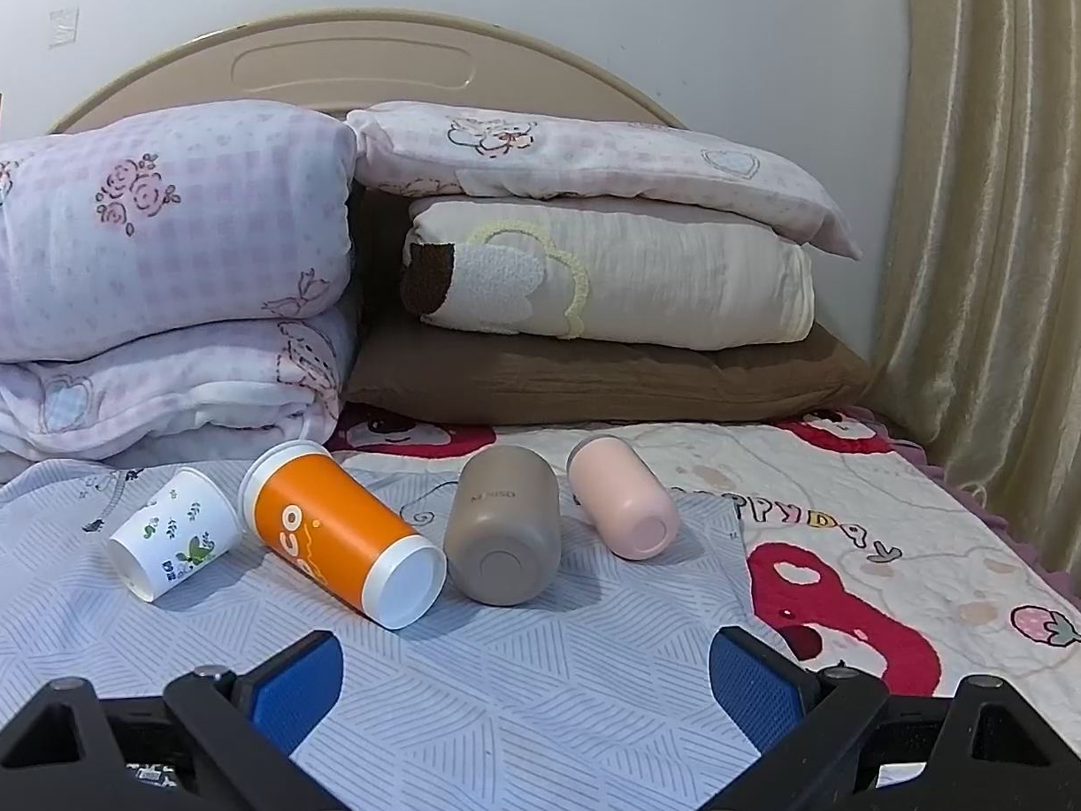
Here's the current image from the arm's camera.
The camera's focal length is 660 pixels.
Input: I'd like the distance from the camera to the pink cup at (631, 508). Report lengths in centimetres. Reply in plain English.
Output: In this image, the depth of the pink cup at (631, 508) is roughly 46.8 cm.
Input: depth from camera for the white leaf-print paper cup at (188, 524)
Report lengths in centimetres. Reply in plain English.
Output: The distance from the camera to the white leaf-print paper cup at (188, 524) is 40.0 cm.
Input: How wide is the pink cup at (631, 508) from the gripper's point of view (centimetres)? Reply in plain English.
Output: The real width of the pink cup at (631, 508) is roughly 5.7 cm.
